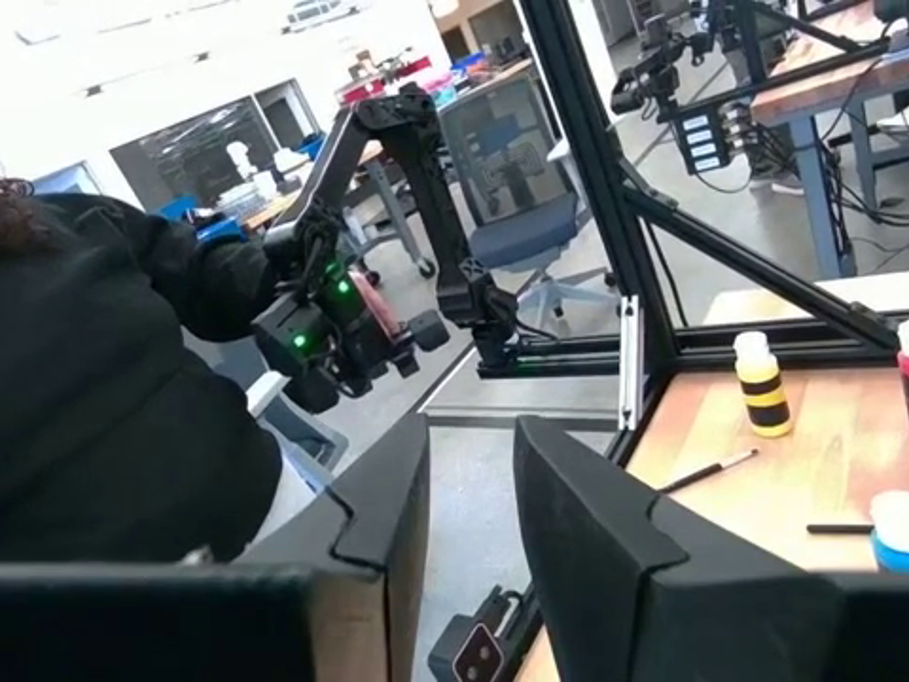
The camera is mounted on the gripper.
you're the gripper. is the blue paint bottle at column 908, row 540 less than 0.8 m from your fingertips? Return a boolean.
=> True
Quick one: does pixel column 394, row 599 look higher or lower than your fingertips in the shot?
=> Lower
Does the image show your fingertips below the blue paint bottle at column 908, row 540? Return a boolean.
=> False
